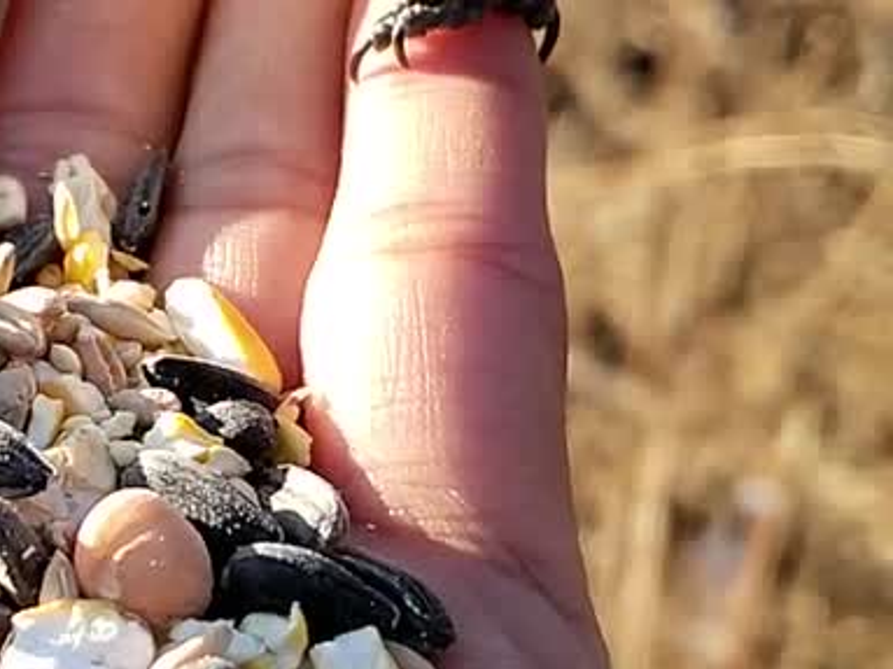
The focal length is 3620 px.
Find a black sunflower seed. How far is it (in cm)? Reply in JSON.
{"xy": [304, 588], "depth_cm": 21.8}
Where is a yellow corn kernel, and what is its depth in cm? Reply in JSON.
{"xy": [220, 332], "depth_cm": 23.9}
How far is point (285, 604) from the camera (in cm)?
21.8
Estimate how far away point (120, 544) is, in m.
0.21
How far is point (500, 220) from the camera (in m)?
0.24
